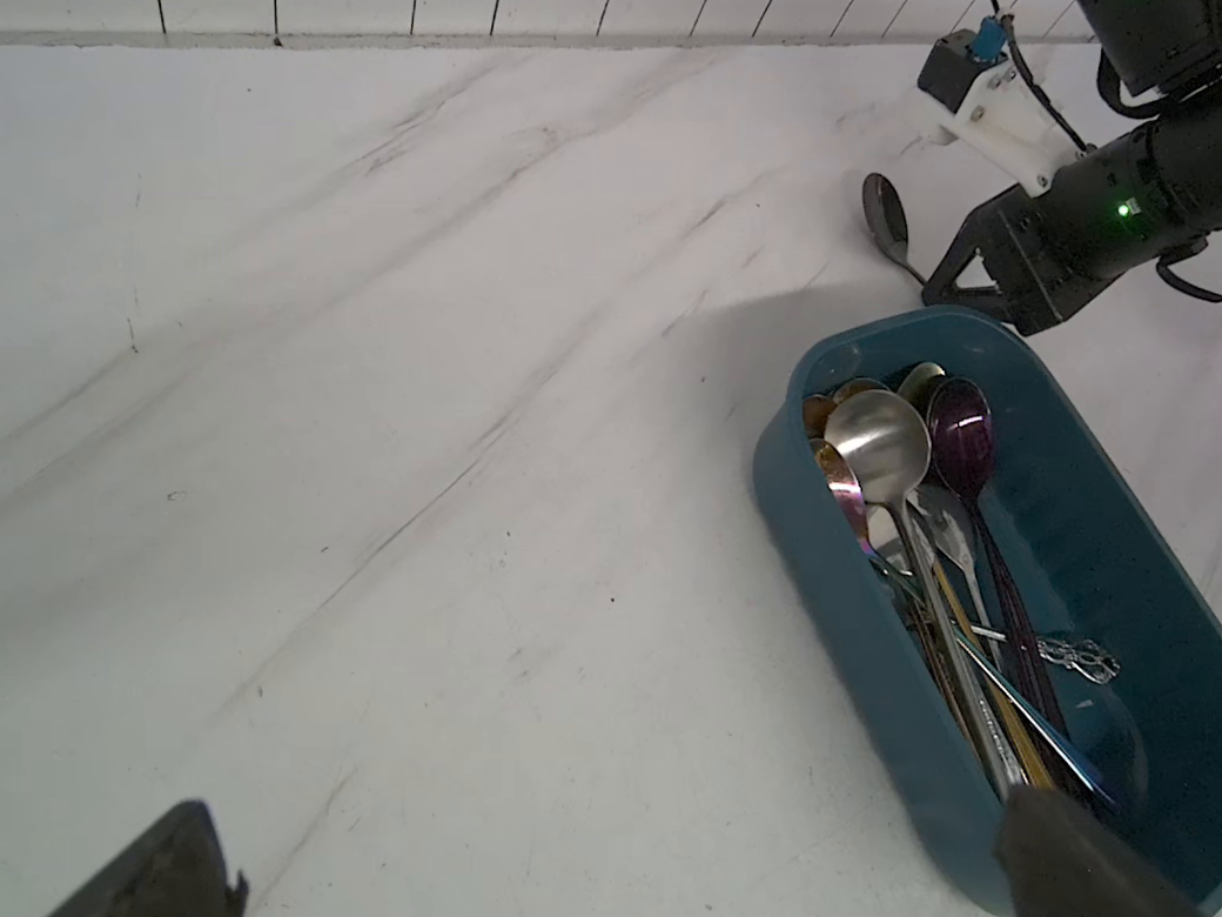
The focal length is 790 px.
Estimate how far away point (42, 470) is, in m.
0.294
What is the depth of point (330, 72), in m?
0.428
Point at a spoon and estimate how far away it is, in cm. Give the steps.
Pixel: (883, 206)
Edge pixels: (872, 172), (900, 267)
Span in the image = √((900 − 872)² + (267 − 172)²) = 99 px
Actual span ≈ 5.8 cm
Depth = focal length × actual span ÷ span in the image = 790 × 5.8 ÷ 99 = 46.3 cm
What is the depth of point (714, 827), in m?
0.309
